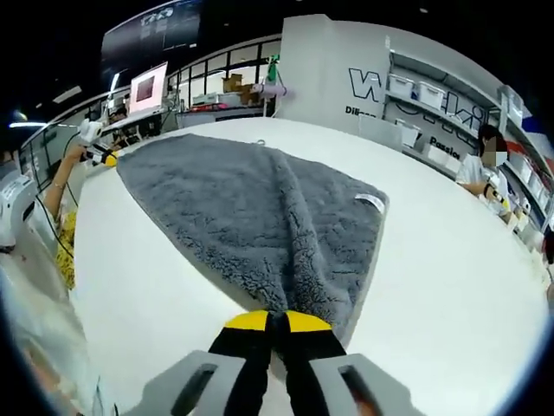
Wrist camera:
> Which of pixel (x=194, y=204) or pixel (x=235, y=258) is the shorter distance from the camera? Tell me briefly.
Between pixel (x=194, y=204) and pixel (x=235, y=258), the one closer to the camera is pixel (x=235, y=258).
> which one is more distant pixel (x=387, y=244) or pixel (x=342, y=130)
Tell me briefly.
Between pixel (x=387, y=244) and pixel (x=342, y=130), the greater distance from the camera belongs to pixel (x=342, y=130).
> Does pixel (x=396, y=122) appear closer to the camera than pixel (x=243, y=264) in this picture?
No
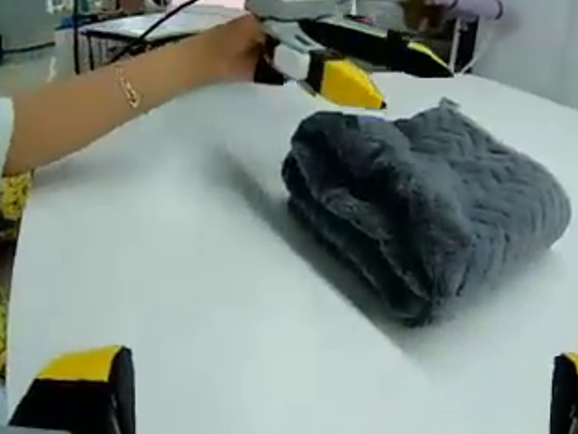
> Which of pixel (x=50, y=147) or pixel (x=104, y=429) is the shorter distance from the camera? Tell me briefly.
Between pixel (x=50, y=147) and pixel (x=104, y=429), the one closer to the camera is pixel (x=104, y=429).
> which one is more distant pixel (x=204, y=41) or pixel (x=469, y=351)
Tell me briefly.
Between pixel (x=204, y=41) and pixel (x=469, y=351), the greater distance from the camera belongs to pixel (x=204, y=41).
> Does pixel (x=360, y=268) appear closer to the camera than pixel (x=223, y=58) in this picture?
Yes
